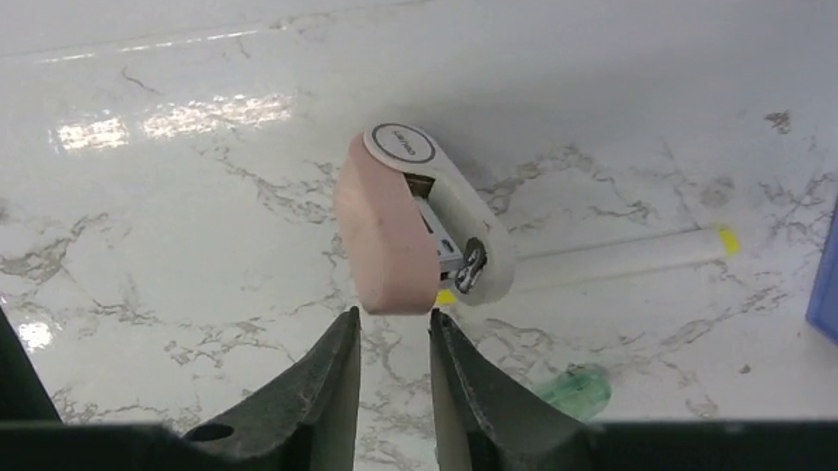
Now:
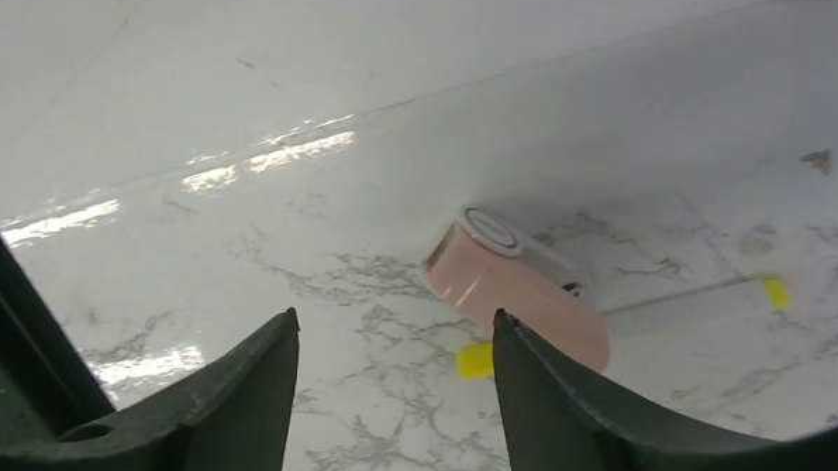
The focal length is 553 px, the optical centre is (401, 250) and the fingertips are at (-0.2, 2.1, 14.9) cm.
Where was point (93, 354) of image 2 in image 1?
out of view
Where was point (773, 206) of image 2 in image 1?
[735, 160]
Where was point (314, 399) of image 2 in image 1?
[262, 330]
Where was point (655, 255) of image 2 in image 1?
[629, 198]
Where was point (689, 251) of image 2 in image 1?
[658, 197]
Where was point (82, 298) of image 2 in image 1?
out of view
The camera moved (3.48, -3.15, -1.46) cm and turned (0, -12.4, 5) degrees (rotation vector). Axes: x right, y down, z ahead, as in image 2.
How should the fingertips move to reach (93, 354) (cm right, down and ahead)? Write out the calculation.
Same point in image 1: out of view, so can't triangulate
Depth ~ 24.4 cm
Right of the camera ~ -13.8 cm
Down from the camera ~ 4.6 cm
Offset = (right, down, depth) - fingertips = (-13.8, 4.6, 24.4) - (-0.2, 2.1, 14.9) = (-13.6, 2.5, 9.5) cm
Between the fingers? no
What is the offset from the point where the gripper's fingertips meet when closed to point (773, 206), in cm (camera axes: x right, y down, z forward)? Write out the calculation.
Same point in image 1: (735, 160)
Lens distortion: small
Corrected for the turn = (735, 160) rotated by (0, 12.4, -5) degrees = (914, 104)
Disparity in x = 914 - 773 = 141 px
Pixels from centre = 914 - 401 = 513 px
Depth = (focal length * move right - pixels from centre * move ahead) / disparity = (553 * 3.48 - 513 * (-1.46)) / 141 = (1924.44 - (-748.98)) / 141 = 2673.42 / 141 = 19.0 cm
Right of the camera ~ 13.0 cm
Down from the camera ~ -1.5 cm
Offset = (right, down, depth) - fingertips = (13.0, -1.5, 19.0) - (-0.2, 2.1, 14.9) = (13.2, -3.6, 4.1) cm
Between the fingers? no
